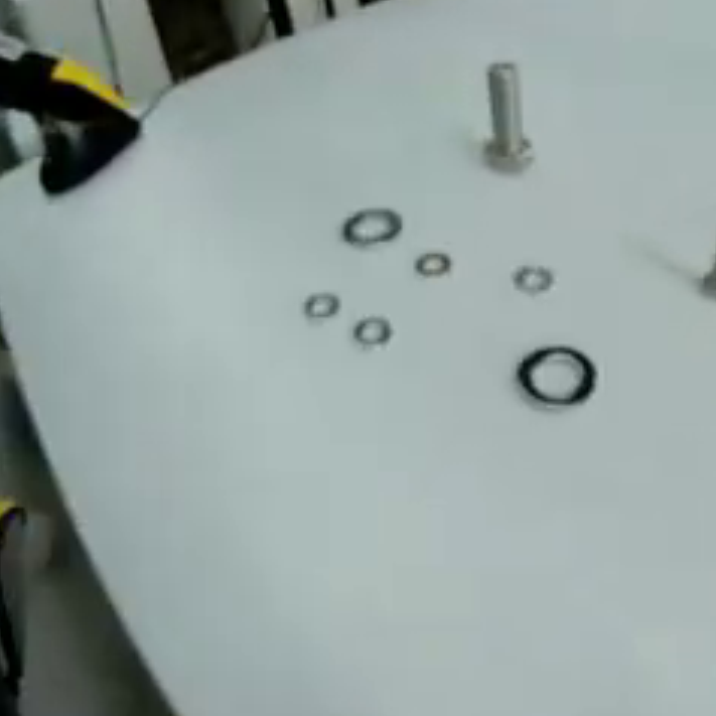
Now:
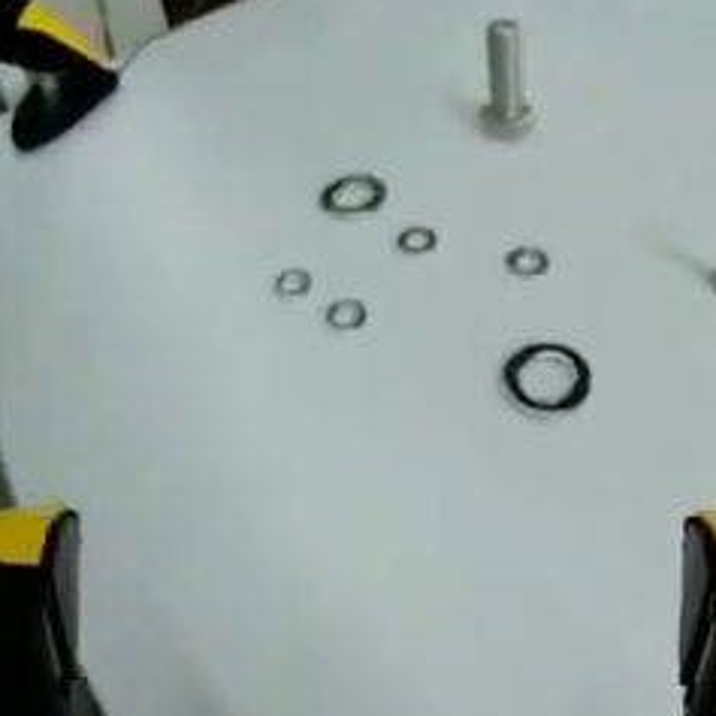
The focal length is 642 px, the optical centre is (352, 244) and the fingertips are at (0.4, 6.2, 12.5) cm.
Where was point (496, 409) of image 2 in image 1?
[509, 409]
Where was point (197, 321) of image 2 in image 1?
[230, 345]
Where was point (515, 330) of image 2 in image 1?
[524, 339]
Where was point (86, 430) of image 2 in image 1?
[124, 449]
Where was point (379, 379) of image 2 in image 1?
[400, 391]
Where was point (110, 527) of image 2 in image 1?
[155, 538]
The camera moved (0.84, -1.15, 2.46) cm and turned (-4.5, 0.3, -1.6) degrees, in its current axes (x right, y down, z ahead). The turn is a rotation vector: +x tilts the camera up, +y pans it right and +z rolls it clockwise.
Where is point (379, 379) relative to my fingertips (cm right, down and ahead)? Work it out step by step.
Same point in image 1: (400, 391)
Lens distortion: small
Without the rotation = (400, 391) rotated by (4.5, -0.3, 1.6) degrees = (393, 340)
Shift in y = 340 - 379 = -39 px
Pixels from centre = 340 - 244 = 96 px
Depth = (focal length × move down - pixels from centre × move ahead) / shift = (642 × (-1.15) - 96 × 2.46) / (-39) = (-738.3 - 236.16) / (-39) = -974.46 / (-39) = 25.0 cm
Right of the camera = (x - centre x) × depth / focal length = (379 - 352) × 25.0 / 642 = 1.1 cm
Down from the camera = (y - centre y) × depth / focal length = (379 - 244) × 25.0 / 642 = 5.3 cm
Offset = (right, down, depth) - fingertips = (1.1, 5.3, 25.0) - (0.4, 6.2, 12.5) = (0.7, -0.9, 12.5) cm
Is that point where the fingertips would close? no
